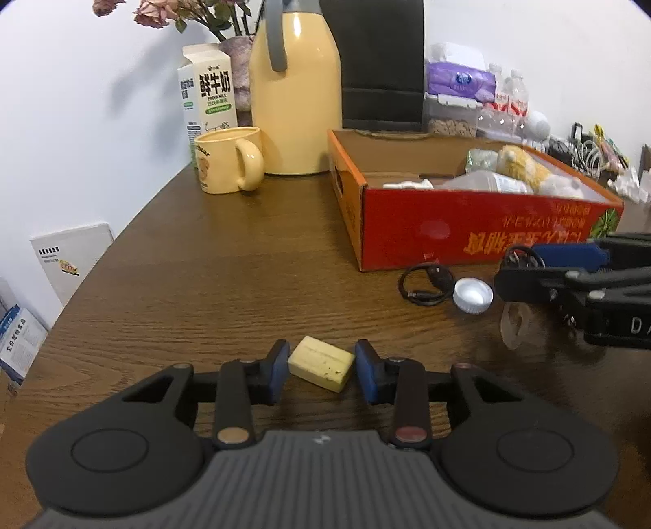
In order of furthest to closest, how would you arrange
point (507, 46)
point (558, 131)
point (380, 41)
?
point (558, 131)
point (507, 46)
point (380, 41)

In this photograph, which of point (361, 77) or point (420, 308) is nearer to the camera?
point (420, 308)

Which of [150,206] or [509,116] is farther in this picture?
[509,116]

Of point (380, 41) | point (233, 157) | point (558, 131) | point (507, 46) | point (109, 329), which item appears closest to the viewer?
point (109, 329)

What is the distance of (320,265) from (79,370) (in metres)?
0.208

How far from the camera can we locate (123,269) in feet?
0.830

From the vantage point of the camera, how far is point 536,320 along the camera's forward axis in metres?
0.183

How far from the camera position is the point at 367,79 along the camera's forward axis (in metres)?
0.471

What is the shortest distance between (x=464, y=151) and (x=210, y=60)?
0.427 metres

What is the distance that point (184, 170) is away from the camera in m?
0.500

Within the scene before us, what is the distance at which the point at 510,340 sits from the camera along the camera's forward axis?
0.557ft

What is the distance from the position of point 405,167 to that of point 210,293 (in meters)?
0.323

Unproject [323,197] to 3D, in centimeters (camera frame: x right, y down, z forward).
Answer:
(0.0, -8.9, 35.7)

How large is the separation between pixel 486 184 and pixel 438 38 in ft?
1.797

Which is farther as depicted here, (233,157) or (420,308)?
(233,157)

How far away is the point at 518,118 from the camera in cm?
54.9

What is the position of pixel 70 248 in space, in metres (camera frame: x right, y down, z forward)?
(-0.816, -0.077, 0.728)

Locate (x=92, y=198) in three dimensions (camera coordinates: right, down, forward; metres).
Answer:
(-0.649, -0.208, 0.658)

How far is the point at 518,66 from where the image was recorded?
0.510m

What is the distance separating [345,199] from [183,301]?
0.165 meters

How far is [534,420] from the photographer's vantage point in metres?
0.054

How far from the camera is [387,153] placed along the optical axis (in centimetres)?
39.3

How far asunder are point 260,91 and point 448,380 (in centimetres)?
41.6
